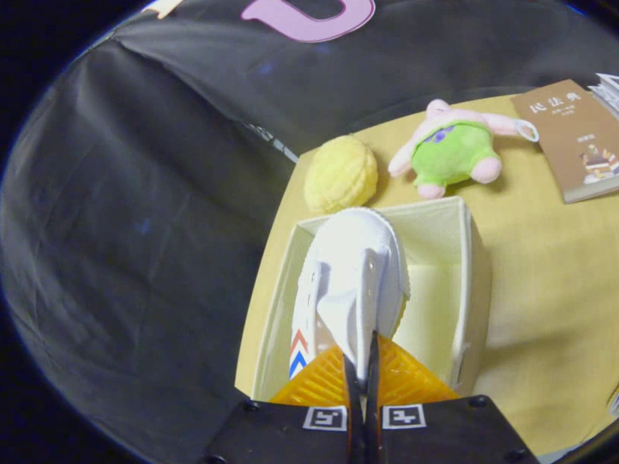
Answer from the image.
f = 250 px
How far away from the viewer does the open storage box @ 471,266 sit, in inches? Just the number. 5.8
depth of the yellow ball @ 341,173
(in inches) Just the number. 17.2
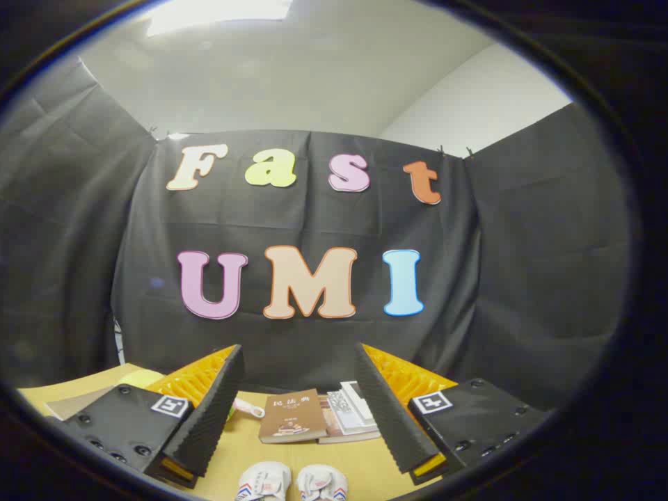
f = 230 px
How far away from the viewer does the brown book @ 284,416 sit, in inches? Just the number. 17.8
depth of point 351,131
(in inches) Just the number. 107.3
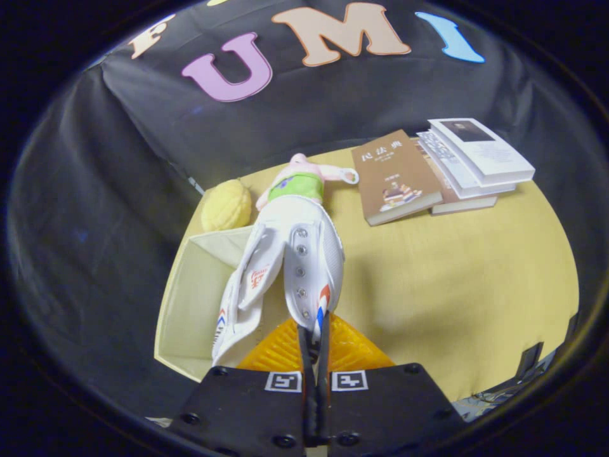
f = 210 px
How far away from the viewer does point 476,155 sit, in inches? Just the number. 11.6
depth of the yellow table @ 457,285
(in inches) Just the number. 11.1
